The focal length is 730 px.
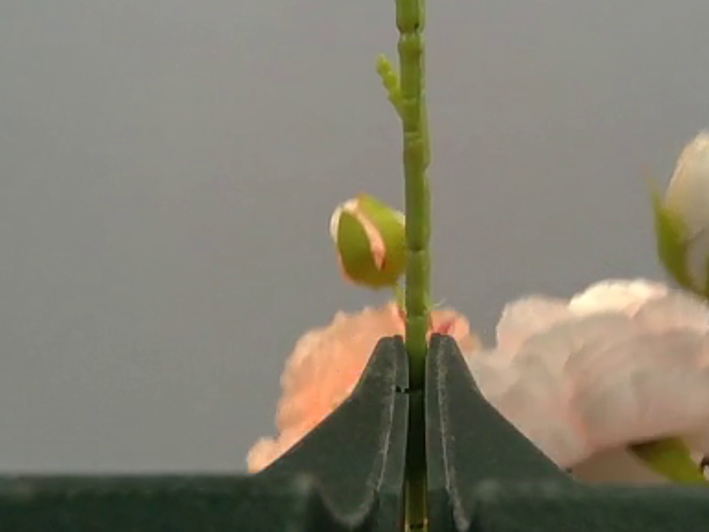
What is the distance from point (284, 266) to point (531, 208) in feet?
0.61

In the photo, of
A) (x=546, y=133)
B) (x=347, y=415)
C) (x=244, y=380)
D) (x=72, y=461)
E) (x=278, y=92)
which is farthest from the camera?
(x=72, y=461)

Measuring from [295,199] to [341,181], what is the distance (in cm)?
3.7

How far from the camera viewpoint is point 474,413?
0.10 metres

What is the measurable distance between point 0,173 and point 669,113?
503 millimetres

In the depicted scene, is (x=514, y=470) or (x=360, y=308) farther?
(x=360, y=308)

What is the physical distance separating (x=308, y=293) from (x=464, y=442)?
0.46 meters

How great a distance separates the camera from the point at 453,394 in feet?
0.35

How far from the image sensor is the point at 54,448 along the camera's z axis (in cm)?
61.2

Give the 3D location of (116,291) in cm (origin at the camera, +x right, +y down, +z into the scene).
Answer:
(-18.3, 2.0, 58.1)

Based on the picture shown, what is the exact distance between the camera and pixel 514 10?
492 mm

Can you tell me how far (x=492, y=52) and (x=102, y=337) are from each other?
1.215 feet

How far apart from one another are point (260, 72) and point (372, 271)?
346mm

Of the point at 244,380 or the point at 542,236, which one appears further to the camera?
the point at 244,380

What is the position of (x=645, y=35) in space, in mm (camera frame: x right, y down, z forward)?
(199, -158, 476)

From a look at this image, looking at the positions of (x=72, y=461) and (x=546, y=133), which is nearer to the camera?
(x=546, y=133)

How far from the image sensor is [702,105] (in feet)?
1.56

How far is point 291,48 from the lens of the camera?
527 mm

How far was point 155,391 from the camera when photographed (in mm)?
587

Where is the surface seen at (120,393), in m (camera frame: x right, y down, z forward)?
(-0.184, 0.101, 0.594)

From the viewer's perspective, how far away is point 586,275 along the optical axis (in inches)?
19.89

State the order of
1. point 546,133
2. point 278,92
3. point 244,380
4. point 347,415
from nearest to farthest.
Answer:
point 347,415 < point 546,133 < point 278,92 < point 244,380

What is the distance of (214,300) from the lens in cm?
56.7
